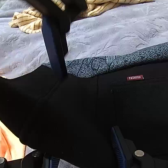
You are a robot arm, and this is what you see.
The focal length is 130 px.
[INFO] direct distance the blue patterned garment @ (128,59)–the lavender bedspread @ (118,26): 0.103 meters
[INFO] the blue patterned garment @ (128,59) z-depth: 0.167 meters
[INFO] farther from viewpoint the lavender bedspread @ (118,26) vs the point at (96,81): the lavender bedspread @ (118,26)
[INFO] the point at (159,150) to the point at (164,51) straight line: 0.130 meters
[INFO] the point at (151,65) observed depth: 0.156 meters
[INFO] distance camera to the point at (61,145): 0.075 meters
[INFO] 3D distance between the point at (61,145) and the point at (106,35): 0.210 meters
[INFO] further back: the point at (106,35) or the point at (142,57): the point at (106,35)
